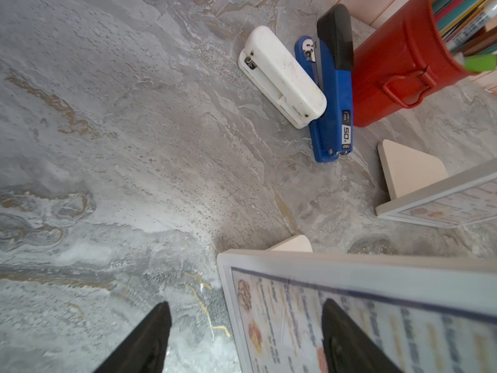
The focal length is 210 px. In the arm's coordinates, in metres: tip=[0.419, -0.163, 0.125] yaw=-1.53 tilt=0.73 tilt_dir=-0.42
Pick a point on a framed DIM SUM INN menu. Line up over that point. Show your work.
Framed DIM SUM INN menu: pixel (450, 315)
Going straight down, the gripper lands at: (202, 268)
Offset right in the image ≈ 0.052 m
Offset up in the image ≈ 0.008 m (measured in the arm's xy plane; from this camera angle, the point appears below the landing spot)
Image right, in the arm's axes = (cos(yaw), sin(yaw)) = (cos(-1.53), sin(-1.53)) = (0.041, -0.999)
Image up, in the arm's axes = (-sin(yaw), cos(yaw)) = (0.999, 0.041)
Move = offset right · image right + offset up · image up = 0.052 · (0.041, -0.999) + 0.008 · (0.999, 0.041) = (0.010, -0.052) m
Target = tip + move = (0.419, -0.163) + (0.010, -0.052) = (0.429, -0.215) m
Distance to move = √(0.010² + (-0.052)²) = 0.053 m
Lined up to begin with (within 0.02 m)? 0.053 ≥ 0.02, so no
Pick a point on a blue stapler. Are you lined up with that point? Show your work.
Blue stapler: pixel (324, 55)
Going straight down, the gripper lands at: (202, 268)
Offset right in the image ≈ 0.118 m
Offset up in the image ≈ 0.208 m
Image right, in the arm's axes = (cos(yaw), sin(yaw)) = (cos(-1.53), sin(-1.53)) = (0.041, -0.999)
Image up, in the arm's axes = (-sin(yaw), cos(yaw)) = (0.999, 0.041)
Move = offset right · image right + offset up · image up = 0.118 · (0.041, -0.999) + 0.208 · (0.999, 0.041) = (0.213, -0.109) m
Target = tip + move = (0.419, -0.163) + (0.213, -0.109) = (0.632, -0.272) m
Distance to move = √(0.213² + (-0.109)²) = 0.239 m
Lined up (within 0.02 m)? 0.239 ≥ 0.02, so no
